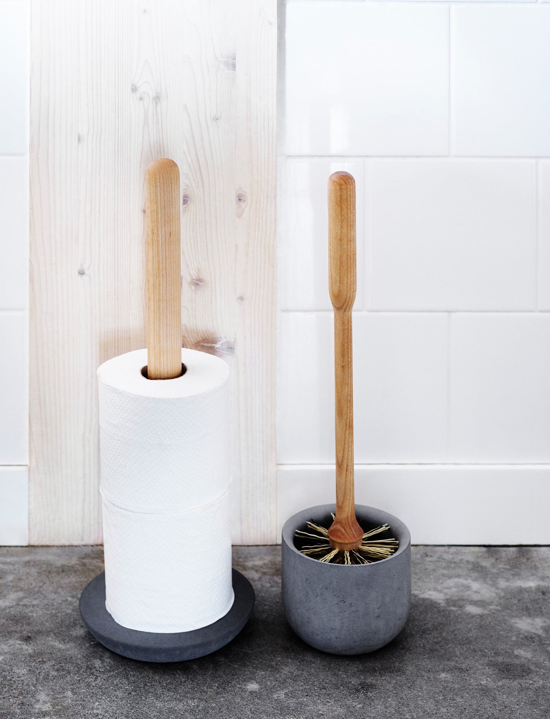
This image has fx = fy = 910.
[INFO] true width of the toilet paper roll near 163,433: 101 millimeters.
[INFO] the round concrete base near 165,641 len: 126 millimeters.
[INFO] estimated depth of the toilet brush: 741 millimeters.
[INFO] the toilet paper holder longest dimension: 413 millimeters.
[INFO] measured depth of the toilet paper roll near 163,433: 709 millimeters.
